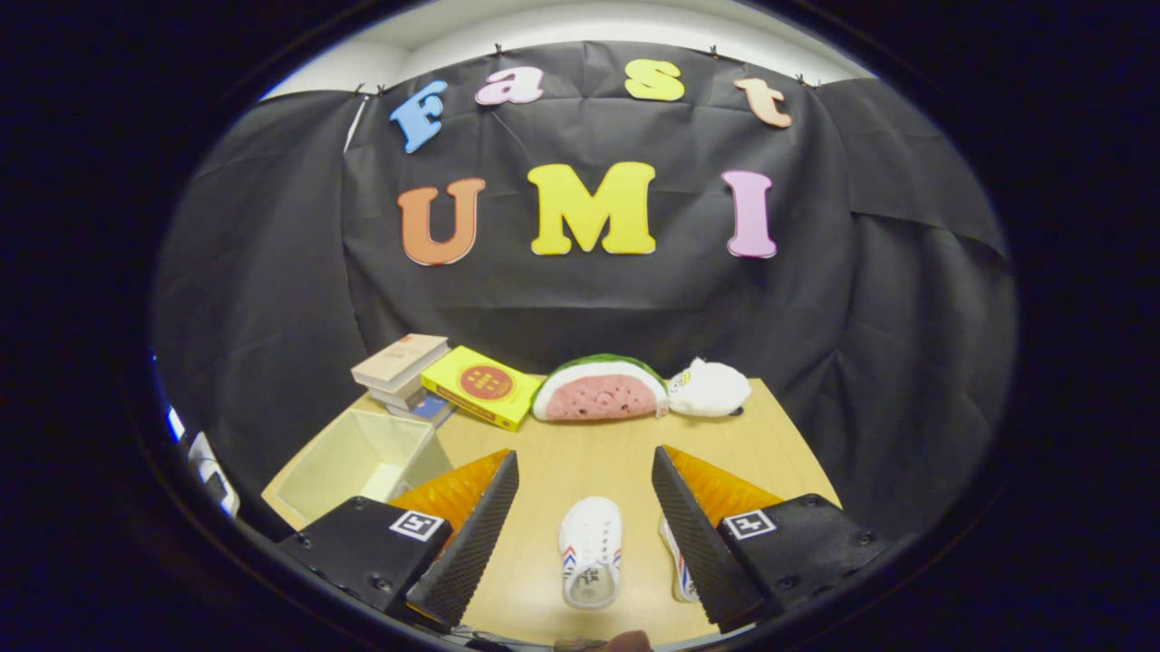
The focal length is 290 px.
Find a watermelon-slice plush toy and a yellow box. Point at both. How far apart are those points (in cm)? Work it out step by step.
Watermelon-slice plush toy: at (602, 386), depth: about 60.3 cm
Yellow box: at (468, 378), depth: about 63.0 cm
Gap across the image: about 30.5 cm
Depth gap = 63.0 - 60.3 = 2.7 cm
Distance = sqrt(gap across the image^2 + depth gap^2) = sqrt(30.5^2 + 2.7^2) = 30.6 cm
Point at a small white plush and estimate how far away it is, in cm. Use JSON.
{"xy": [710, 386], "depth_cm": 58.3}
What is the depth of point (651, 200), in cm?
73.3
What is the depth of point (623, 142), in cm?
67.0
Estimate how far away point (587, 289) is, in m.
0.838
